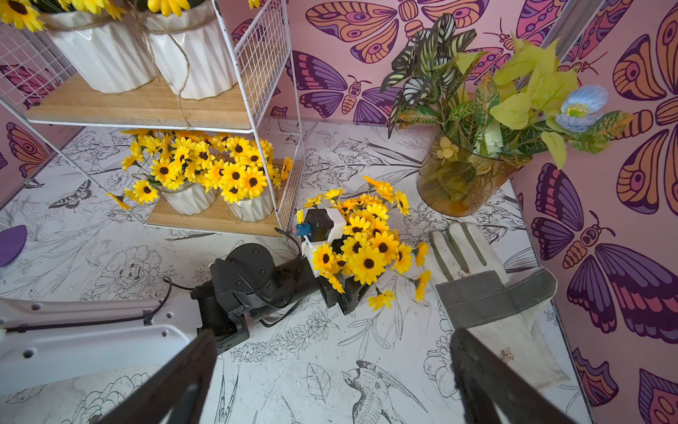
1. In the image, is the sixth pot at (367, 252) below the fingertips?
No.
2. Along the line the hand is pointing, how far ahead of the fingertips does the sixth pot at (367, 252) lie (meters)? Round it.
0.17 meters.
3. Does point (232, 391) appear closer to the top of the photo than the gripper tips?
No.
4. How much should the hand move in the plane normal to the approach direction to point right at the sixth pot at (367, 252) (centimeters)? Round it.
Right by 4 centimeters, down by 8 centimeters.
